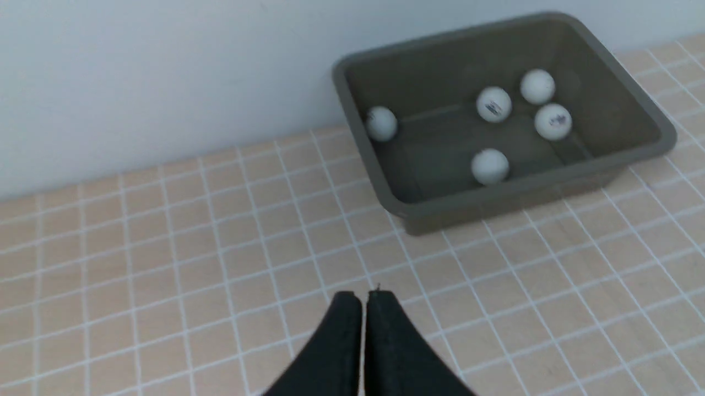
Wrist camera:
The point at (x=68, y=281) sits 0.527 m from the camera.
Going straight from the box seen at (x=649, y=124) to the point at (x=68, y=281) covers 0.622 m.
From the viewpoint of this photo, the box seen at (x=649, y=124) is 0.505 m away.
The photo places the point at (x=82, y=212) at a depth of 0.576 m.
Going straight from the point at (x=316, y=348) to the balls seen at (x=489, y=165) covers 0.483 m.
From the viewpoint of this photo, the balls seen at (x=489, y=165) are 0.541 m away.
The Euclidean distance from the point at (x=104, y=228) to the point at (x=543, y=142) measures 0.522 m.
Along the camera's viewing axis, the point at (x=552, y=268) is 0.515 m out.
